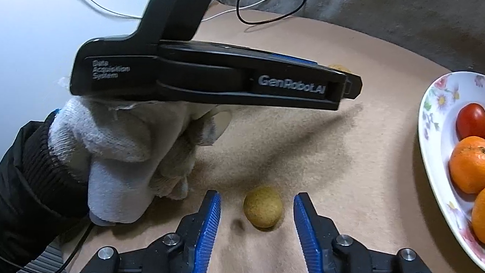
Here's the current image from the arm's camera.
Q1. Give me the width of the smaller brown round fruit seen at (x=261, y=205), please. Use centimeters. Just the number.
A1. 2.4

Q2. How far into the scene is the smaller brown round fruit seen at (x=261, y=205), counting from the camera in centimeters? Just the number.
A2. 13.1

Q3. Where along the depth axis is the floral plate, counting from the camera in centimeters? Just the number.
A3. 12.9

